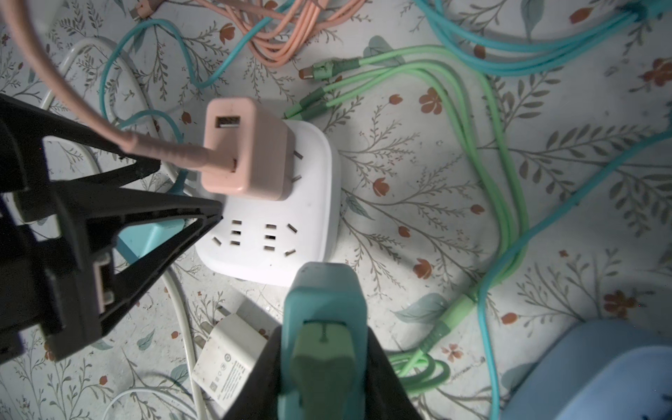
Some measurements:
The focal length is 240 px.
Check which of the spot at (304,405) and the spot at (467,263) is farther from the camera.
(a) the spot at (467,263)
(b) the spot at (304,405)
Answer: a
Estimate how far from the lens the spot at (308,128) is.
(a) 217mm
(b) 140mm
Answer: b
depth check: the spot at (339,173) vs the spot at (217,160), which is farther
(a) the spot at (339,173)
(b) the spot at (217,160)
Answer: a
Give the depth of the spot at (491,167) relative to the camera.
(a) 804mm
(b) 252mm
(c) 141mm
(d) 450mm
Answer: c
